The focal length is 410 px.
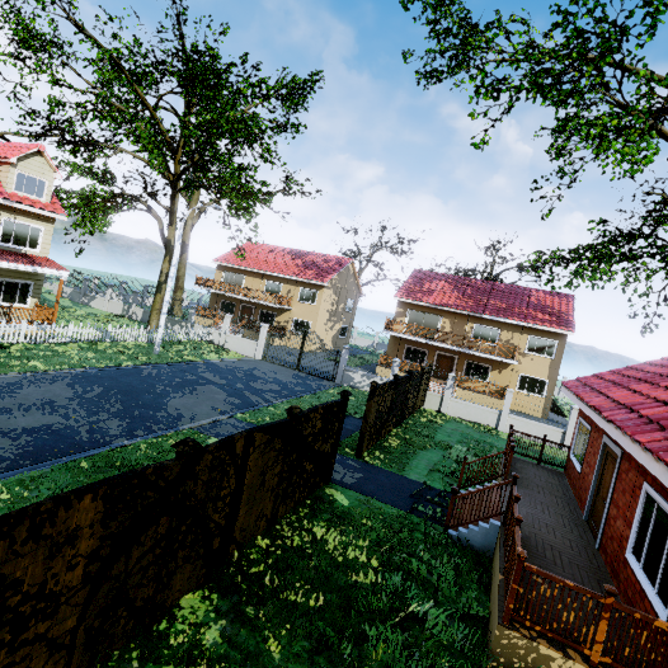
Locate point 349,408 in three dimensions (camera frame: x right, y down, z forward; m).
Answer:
(0.76, 3.63, 20.35)

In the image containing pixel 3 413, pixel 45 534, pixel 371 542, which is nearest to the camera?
pixel 45 534

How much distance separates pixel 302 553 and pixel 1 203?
859 inches

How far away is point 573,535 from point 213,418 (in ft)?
37.0

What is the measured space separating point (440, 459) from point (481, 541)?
587 cm

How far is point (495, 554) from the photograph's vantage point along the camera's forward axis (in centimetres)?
884

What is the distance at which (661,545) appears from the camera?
662 cm

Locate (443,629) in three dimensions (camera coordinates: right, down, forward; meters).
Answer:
(1.74, 4.70, 6.79)

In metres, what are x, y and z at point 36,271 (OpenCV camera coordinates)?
(-14.69, -3.13, 19.40)

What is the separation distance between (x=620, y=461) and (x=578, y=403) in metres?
2.56

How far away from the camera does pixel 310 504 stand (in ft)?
32.7

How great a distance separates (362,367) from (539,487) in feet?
79.9

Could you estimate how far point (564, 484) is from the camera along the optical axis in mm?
13325

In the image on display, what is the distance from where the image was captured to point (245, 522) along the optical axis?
755 centimetres

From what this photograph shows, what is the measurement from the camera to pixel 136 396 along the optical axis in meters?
15.2

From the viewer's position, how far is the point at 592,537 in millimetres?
9875

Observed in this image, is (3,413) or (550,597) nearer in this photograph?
(550,597)

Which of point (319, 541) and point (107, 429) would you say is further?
point (107, 429)

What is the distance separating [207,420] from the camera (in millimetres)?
14355

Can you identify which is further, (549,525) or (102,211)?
(102,211)

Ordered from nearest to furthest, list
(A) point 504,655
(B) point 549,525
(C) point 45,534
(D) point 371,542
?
1. (C) point 45,534
2. (A) point 504,655
3. (D) point 371,542
4. (B) point 549,525

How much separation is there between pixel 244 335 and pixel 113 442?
28.2 metres

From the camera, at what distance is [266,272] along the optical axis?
39.9 meters
